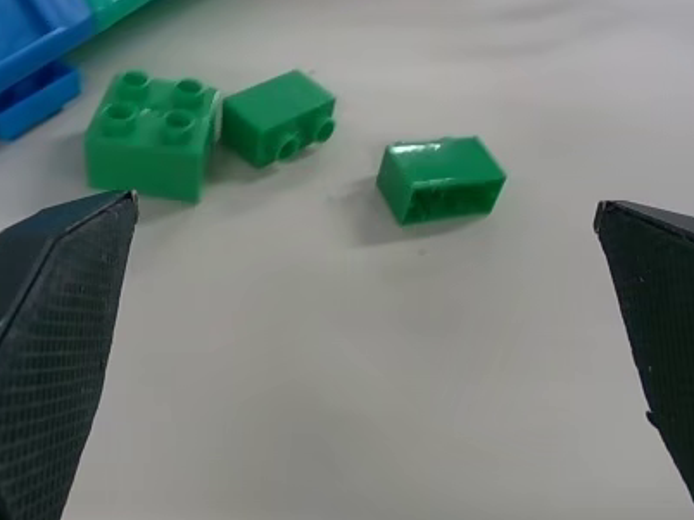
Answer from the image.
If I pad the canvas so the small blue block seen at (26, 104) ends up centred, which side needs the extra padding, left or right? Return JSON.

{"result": "left"}

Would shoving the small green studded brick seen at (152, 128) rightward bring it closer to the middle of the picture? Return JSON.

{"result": "yes"}

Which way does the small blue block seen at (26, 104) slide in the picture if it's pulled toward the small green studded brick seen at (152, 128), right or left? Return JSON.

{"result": "right"}

